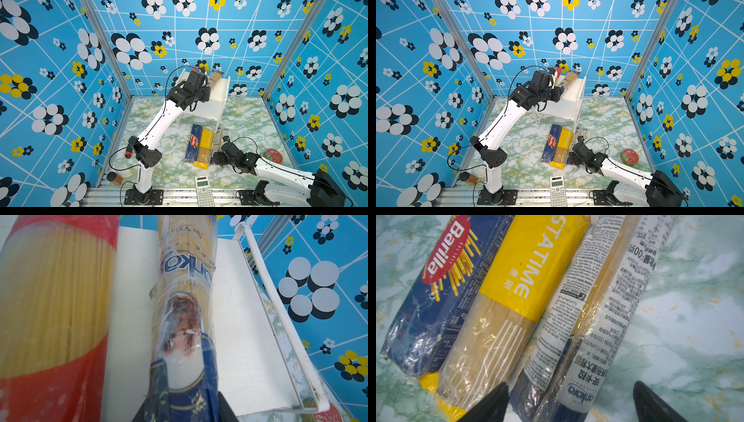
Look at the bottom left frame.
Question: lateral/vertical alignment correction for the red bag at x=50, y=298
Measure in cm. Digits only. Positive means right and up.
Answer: [-8.0, +4.8]

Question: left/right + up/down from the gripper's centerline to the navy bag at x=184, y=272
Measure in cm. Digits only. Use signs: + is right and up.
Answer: [+0.1, +6.0]

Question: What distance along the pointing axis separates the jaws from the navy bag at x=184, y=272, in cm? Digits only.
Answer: 3.9

